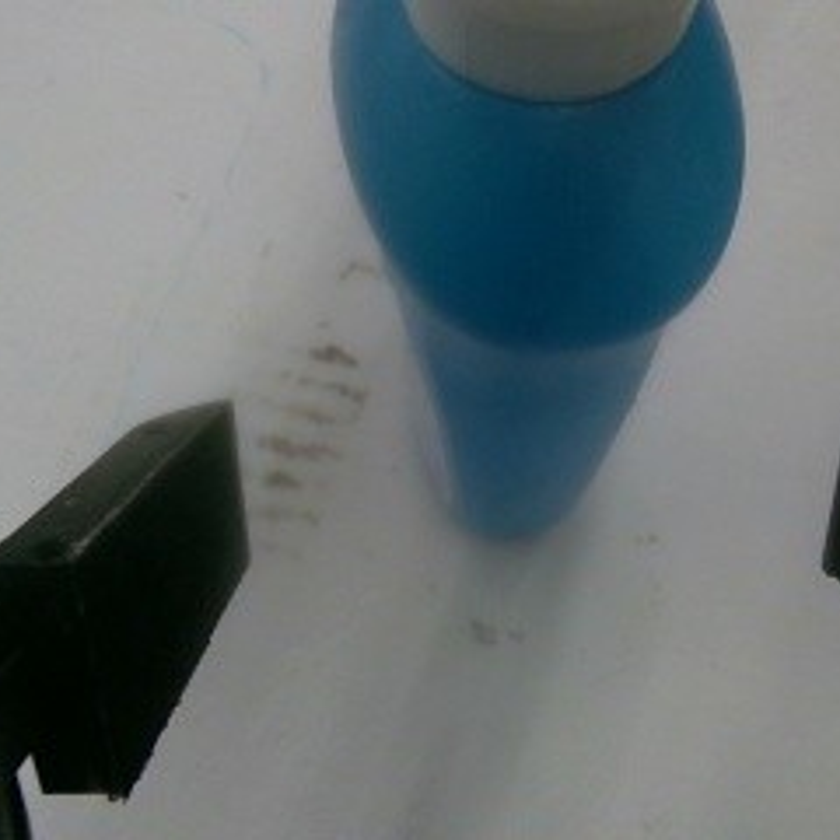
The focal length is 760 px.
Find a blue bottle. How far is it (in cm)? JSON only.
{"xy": [540, 131], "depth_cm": 8.2}
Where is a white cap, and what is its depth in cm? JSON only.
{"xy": [547, 50], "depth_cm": 7.4}
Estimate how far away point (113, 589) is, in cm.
7.2
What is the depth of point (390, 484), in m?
0.243
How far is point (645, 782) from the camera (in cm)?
21.9
